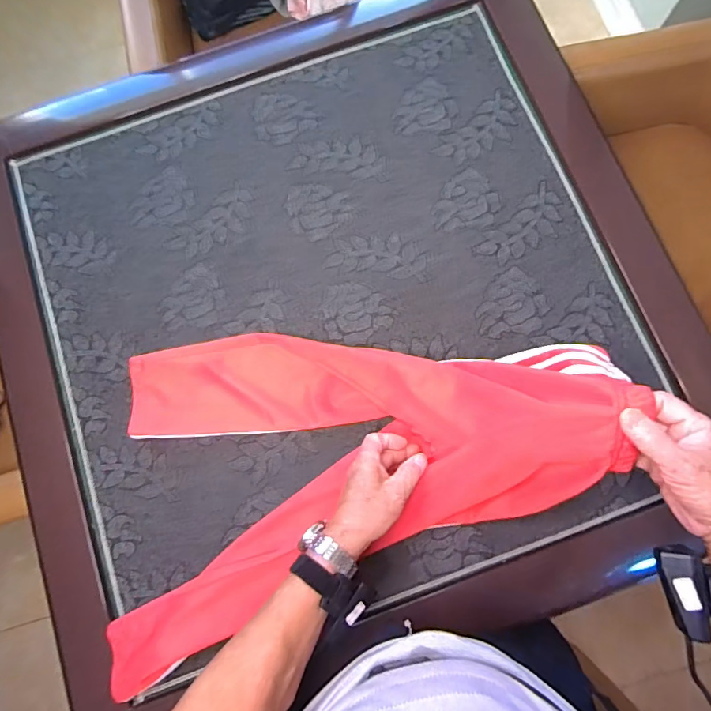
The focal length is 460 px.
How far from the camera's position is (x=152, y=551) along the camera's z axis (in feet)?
2.009

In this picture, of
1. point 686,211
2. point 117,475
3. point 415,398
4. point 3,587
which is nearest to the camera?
point 415,398

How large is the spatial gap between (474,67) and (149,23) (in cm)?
69.4

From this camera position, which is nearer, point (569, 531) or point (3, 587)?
point (569, 531)

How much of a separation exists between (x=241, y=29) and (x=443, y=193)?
78.3 centimetres

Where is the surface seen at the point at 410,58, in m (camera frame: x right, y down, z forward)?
(0.087, -0.474, 0.728)

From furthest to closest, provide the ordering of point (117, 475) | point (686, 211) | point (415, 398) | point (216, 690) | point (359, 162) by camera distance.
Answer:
point (686, 211) → point (359, 162) → point (117, 475) → point (415, 398) → point (216, 690)

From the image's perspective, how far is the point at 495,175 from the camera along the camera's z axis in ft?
2.249

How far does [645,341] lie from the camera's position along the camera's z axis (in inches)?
24.82

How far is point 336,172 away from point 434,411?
394mm

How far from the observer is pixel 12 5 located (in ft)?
5.264

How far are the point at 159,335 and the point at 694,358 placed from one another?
772 millimetres

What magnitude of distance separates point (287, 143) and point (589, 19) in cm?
139.3

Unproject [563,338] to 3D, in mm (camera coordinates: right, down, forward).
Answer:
(291, -25, 644)

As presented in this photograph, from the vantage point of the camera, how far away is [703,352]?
65.2 centimetres

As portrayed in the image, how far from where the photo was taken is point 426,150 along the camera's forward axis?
69.9 centimetres

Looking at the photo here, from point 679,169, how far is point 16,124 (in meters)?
1.222

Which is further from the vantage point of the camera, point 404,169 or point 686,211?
point 686,211

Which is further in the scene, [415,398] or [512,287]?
[512,287]

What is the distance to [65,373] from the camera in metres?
0.662

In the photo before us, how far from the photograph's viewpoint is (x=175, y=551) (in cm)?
61.2

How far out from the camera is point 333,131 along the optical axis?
71.4 cm

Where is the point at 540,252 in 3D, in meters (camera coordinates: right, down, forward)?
(0.267, -0.150, 0.662)
